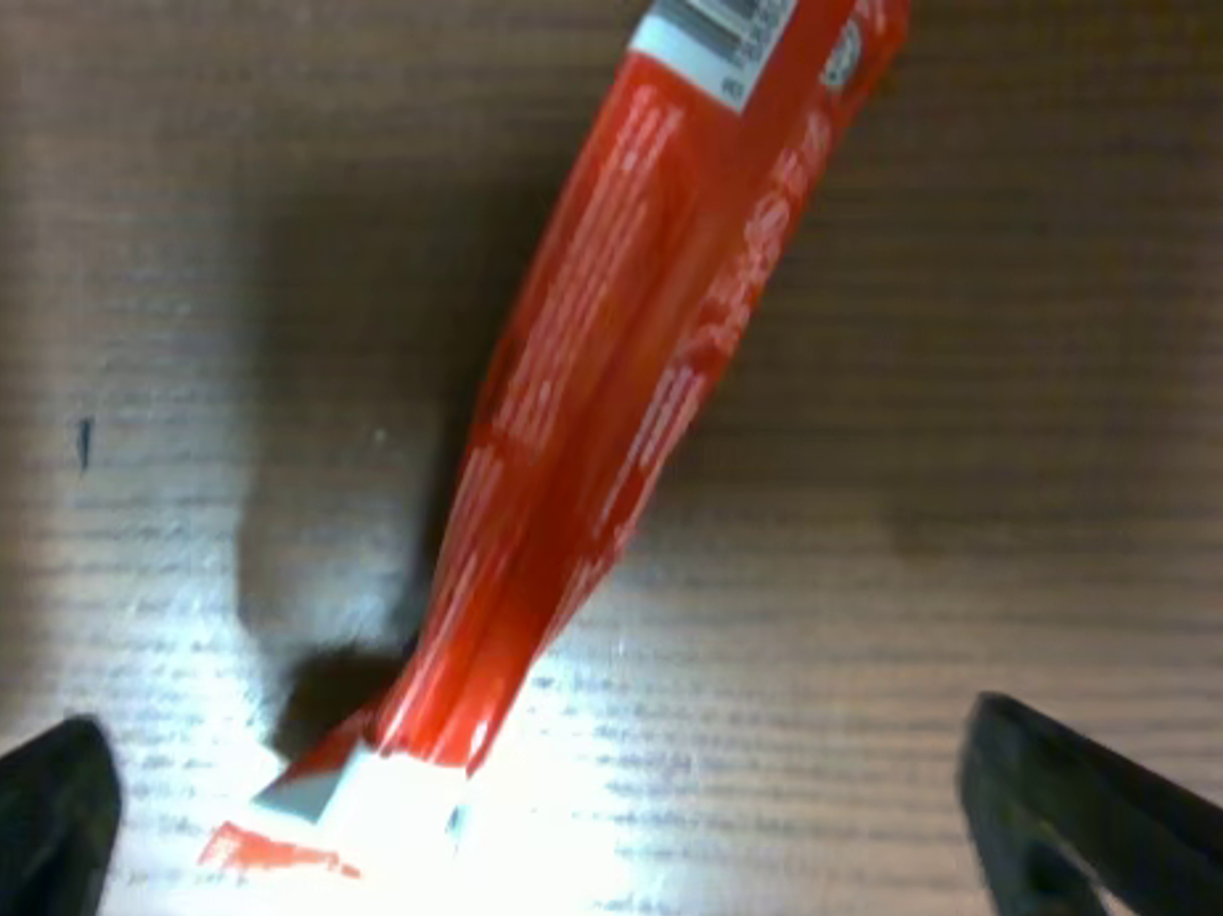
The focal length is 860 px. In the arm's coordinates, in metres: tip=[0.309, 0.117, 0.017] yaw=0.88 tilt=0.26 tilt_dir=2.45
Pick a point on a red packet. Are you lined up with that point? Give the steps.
Red packet: at (750, 75)
Spot straight below the gripper: (521, 685)
Error right in the image ≈ 0.023 m
Error up in the image ≈ 0.076 m
Image right, in the arm's axes = (cos(yaw), sin(yaw)) = (cos(0.88), sin(0.88)) = (0.637, 0.771)
Image up, in the arm's axes = (-sin(yaw), cos(yaw)) = (-0.771, 0.637)
Move = error right × image right + error up × image up = 0.023 × (0.637, 0.771) + 0.076 × (-0.771, 0.637) = (-0.044, 0.066) m
Goal = tip + move = (0.309, 0.117) + (-0.044, 0.066) = (0.265, 0.183) m
Distance to move = √((-0.044)² + 0.066²) = 0.079 m
Lined up (within 0.02 m)? 0.079 ≥ 0.02, so no
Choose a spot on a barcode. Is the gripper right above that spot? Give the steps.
Barcode: at (702, 43)
Spot straight below the gripper: (521, 685)
Error right in the image ≈ 0.018 m
Error up in the image ≈ 0.079 m
Image right, in the arm's axes = (cos(yaw), sin(yaw)) = (cos(0.88), sin(0.88)) = (0.637, 0.771)
Image up, in the arm's axes = (-sin(yaw), cos(yaw)) = (-0.771, 0.637)
Move = error right × image right + error up × image up = 0.018 × (0.637, 0.771) + 0.079 × (-0.771, 0.637) = (-0.049, 0.064) m
Goal = tip + move = (0.309, 0.117) + (-0.049, 0.064) = (0.260, 0.181) m
Distance to move = √((-0.049)² + 0.064²) = 0.081 m
Lined up (within 0.02 m)? 0.081 ≥ 0.02, so no
